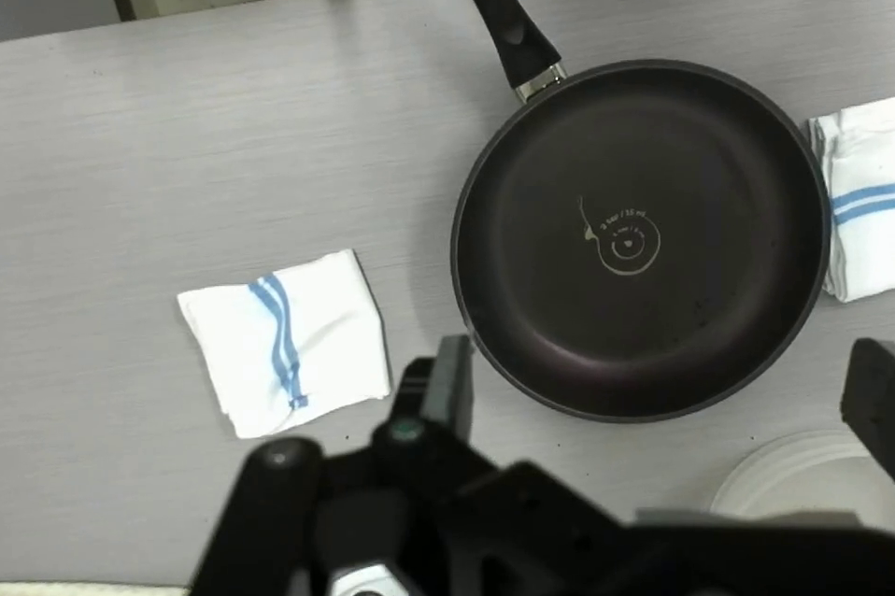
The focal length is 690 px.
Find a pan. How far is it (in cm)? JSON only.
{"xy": [641, 223], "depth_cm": 60.6}
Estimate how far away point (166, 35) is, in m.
0.551
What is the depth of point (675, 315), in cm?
62.8
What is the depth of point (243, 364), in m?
0.651
